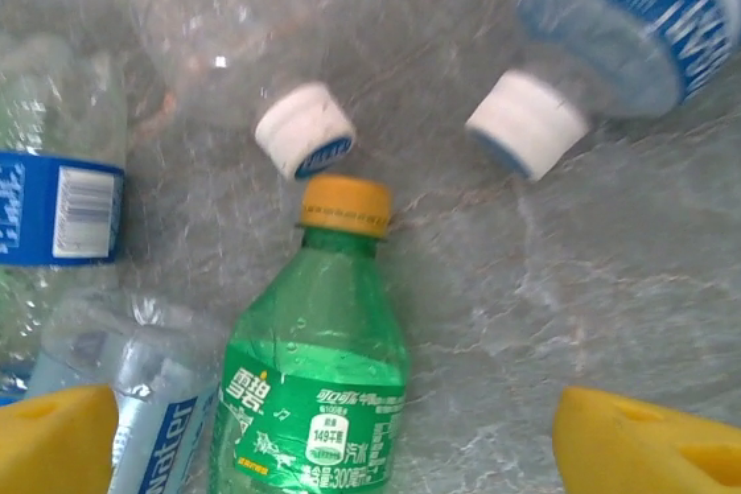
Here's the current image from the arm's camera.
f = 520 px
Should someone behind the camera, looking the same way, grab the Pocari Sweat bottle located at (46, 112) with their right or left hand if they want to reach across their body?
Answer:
right
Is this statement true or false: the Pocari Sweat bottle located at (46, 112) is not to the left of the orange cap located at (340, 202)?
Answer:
false
